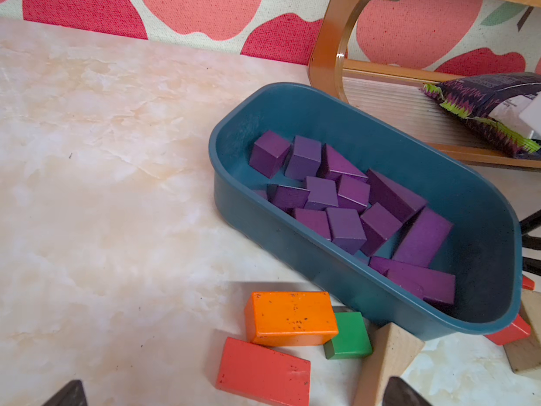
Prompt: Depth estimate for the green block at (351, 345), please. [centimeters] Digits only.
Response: 21.1

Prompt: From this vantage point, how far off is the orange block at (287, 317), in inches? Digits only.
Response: 8.0

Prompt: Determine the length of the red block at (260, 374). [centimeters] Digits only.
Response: 6.0

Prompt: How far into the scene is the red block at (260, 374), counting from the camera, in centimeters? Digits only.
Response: 19.2

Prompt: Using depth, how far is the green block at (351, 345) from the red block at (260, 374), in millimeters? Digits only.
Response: 71

